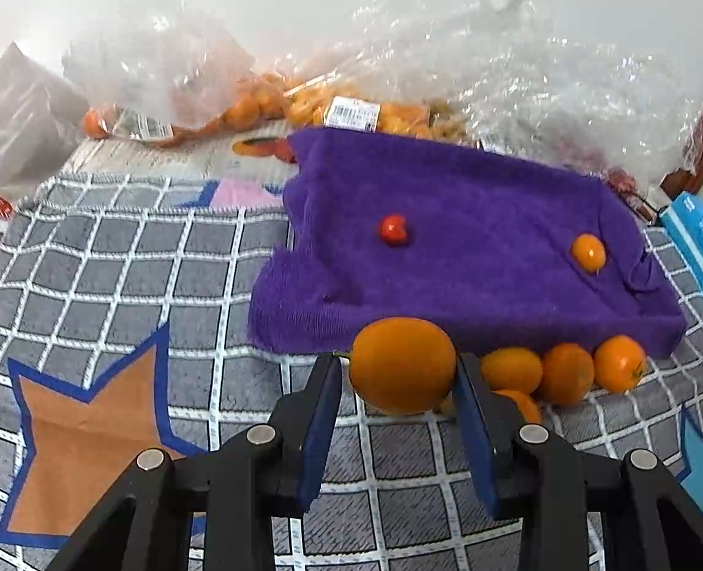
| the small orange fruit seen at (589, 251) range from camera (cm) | 28.8 |
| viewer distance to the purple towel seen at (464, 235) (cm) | 30.7 |
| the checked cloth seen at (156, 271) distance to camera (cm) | 24.4 |
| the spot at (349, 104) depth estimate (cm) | 36.7 |
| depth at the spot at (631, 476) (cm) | 5.4 |
